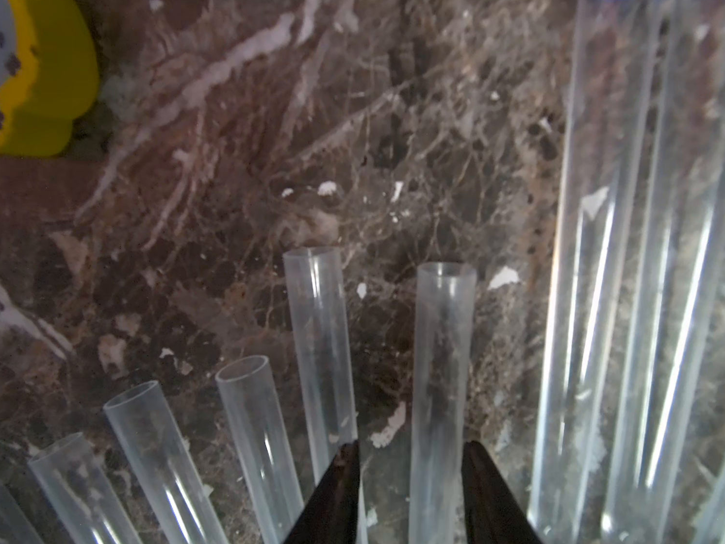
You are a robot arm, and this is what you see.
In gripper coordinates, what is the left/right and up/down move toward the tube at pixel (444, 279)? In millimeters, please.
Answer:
Go 11 millimeters right and 44 millimeters up.
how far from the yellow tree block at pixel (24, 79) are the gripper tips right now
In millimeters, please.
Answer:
138 millimeters from the fingertips.
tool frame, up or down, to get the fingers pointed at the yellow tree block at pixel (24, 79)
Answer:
The gripper should go up.
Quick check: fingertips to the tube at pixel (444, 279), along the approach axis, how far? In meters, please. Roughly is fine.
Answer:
It's 0.02 meters.
